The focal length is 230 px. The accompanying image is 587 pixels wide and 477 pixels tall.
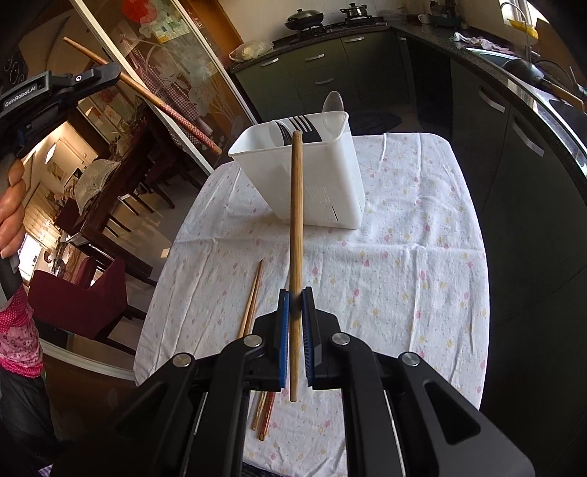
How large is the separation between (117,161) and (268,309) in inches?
88.40

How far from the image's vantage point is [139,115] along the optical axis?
1829 millimetres

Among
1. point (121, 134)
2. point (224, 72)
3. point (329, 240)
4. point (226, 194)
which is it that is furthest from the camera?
point (121, 134)

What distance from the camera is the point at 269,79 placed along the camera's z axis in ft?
4.757

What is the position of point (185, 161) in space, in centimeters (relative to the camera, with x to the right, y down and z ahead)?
(-98.0, -74.7, 184.4)

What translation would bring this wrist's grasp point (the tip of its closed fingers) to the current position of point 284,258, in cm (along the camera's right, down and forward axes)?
(-1.2, -1.2, 21.2)

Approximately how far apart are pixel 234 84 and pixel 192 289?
1.771 metres

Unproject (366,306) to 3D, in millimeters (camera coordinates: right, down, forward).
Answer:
(91, 78, 258)

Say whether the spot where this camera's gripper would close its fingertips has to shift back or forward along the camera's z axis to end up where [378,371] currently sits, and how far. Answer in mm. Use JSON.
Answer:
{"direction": "back", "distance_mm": 63}

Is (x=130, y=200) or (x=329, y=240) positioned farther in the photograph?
(x=130, y=200)

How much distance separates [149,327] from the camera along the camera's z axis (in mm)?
385

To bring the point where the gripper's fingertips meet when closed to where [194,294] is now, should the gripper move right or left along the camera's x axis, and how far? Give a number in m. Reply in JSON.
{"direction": "left", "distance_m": 0.176}

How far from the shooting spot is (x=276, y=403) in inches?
9.16

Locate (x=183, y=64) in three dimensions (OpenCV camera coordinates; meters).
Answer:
(-0.680, -1.124, 0.970)

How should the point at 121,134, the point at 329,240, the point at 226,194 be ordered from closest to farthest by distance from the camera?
the point at 329,240 → the point at 226,194 → the point at 121,134

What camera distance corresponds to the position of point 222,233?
1.417 ft

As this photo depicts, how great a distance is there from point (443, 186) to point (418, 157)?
84 millimetres

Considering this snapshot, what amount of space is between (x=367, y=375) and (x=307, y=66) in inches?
73.16

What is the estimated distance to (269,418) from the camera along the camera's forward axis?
22.2 centimetres

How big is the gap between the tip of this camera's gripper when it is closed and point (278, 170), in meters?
0.174

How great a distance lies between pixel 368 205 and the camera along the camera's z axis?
332 mm

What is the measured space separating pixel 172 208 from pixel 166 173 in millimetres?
475

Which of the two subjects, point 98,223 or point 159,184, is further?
point 159,184

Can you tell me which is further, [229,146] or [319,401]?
[229,146]

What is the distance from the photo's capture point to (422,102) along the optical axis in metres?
1.070

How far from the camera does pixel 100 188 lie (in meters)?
1.338

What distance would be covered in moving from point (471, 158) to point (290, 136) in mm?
802
